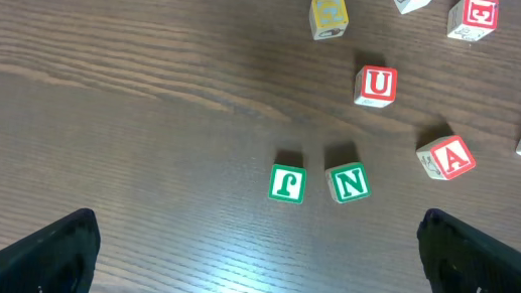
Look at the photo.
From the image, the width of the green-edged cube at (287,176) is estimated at 0.030 m.
